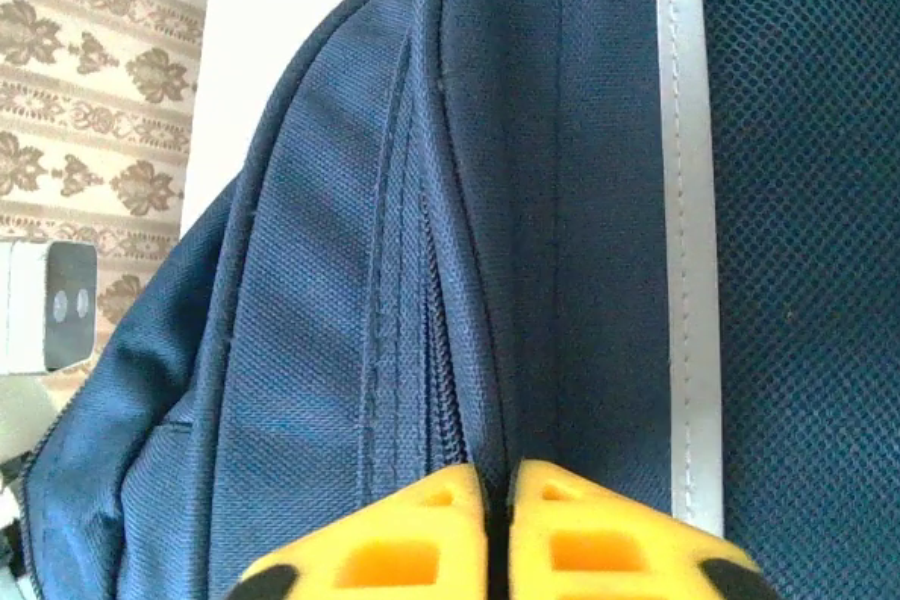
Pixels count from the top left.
Could you tell me how far to the left or right the navy fabric at (837, 8) is from the fingers, in centimeters? Just the number. Use signs: + is right.
+6.5

Side offset from my fingertips to the bag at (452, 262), in centimeters? Just the number. Positive means right.
-0.7

To center the gripper's aim on the navy fabric at (837, 8), which vertical direction in the camera picture?
up

